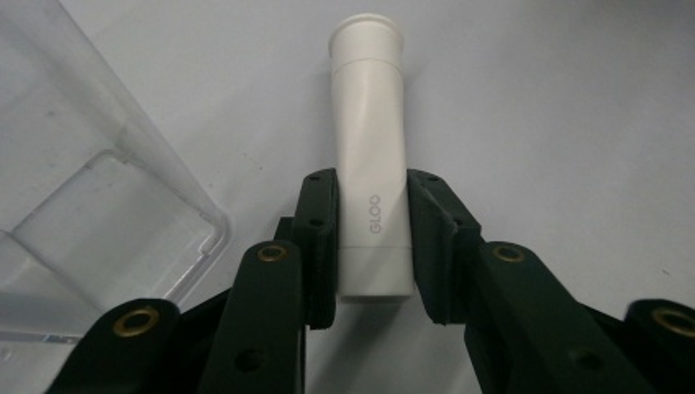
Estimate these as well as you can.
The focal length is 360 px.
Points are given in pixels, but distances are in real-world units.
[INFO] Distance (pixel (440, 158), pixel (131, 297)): 10.7cm
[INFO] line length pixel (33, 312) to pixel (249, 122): 8.6cm
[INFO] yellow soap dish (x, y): Yellow soap dish not visible
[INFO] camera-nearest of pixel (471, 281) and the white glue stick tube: Pixel (471, 281)
